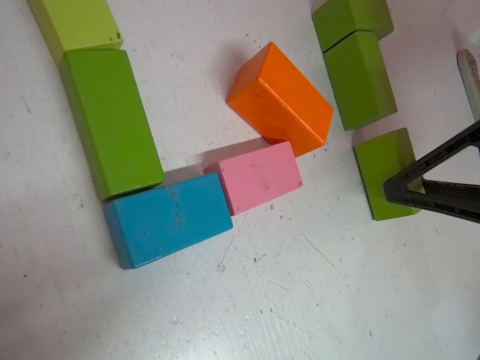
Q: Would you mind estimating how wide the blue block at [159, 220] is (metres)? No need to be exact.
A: 0.03 metres
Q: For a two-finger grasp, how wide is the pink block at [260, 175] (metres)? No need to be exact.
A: 0.03 metres
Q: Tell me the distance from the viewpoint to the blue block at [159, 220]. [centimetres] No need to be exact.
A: 15 centimetres
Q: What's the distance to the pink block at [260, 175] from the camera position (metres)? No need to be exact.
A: 0.19 metres
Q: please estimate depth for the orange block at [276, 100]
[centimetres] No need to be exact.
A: 18 centimetres
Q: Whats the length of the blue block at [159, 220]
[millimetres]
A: 60 millimetres
